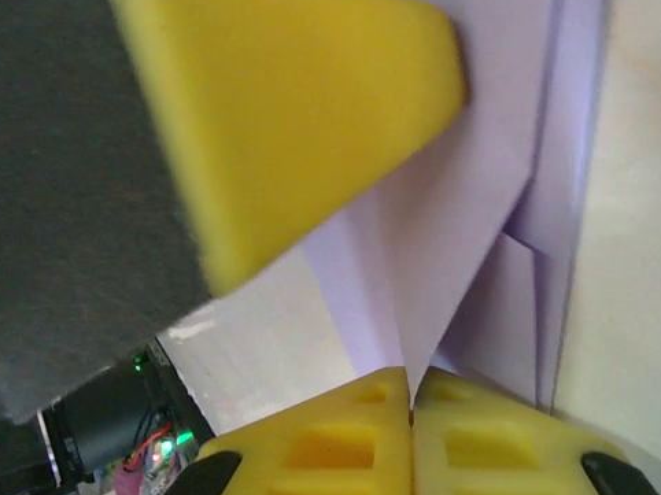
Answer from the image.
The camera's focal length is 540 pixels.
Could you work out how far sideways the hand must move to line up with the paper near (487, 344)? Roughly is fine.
11 mm right
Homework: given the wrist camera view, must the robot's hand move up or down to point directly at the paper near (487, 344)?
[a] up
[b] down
a
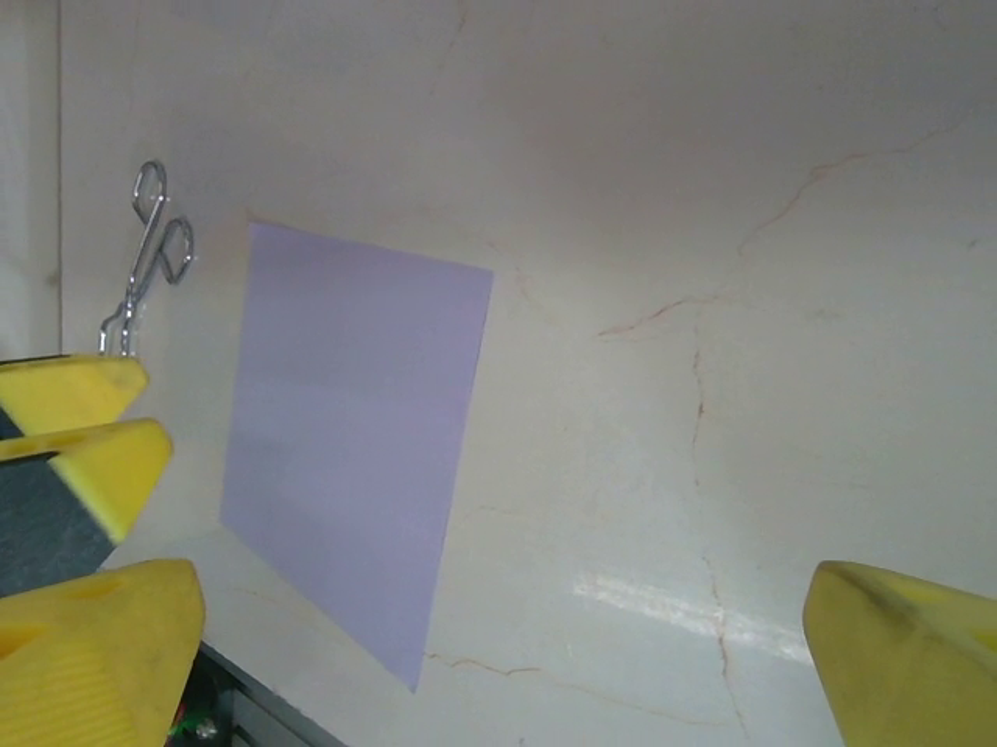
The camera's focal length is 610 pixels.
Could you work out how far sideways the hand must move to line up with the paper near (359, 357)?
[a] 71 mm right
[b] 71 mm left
b
